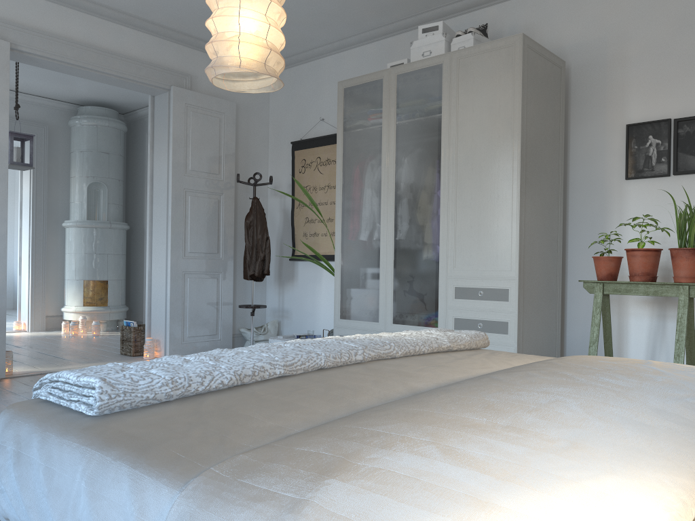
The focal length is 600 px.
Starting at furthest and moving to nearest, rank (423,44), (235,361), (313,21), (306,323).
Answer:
(306,323) → (313,21) → (423,44) → (235,361)

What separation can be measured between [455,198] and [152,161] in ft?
9.74

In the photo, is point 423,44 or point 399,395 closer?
point 399,395

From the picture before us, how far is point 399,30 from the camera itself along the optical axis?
4886 mm

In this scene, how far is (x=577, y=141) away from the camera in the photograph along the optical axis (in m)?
3.95

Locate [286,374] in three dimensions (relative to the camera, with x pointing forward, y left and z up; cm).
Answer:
(141, 14, -24)

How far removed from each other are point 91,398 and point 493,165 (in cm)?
288

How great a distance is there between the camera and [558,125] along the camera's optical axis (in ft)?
12.6

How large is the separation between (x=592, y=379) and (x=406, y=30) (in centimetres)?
431

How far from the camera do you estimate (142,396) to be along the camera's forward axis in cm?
115

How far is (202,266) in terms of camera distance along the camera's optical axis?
5355 mm

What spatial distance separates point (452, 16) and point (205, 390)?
4136mm

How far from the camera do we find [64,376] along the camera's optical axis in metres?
1.24

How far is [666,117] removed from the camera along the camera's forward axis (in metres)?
3.60

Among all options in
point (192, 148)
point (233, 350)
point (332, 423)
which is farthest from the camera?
point (192, 148)

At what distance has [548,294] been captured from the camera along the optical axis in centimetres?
374

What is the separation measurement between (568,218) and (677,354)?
1243 millimetres

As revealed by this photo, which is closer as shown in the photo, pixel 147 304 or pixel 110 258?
pixel 147 304

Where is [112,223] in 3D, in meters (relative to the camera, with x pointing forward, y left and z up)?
(7.29, 2.85, 0.58)

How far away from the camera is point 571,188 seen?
397 centimetres

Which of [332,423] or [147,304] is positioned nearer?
[332,423]

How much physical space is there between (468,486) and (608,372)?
65cm

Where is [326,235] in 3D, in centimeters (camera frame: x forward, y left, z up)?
(543, 19, 33)
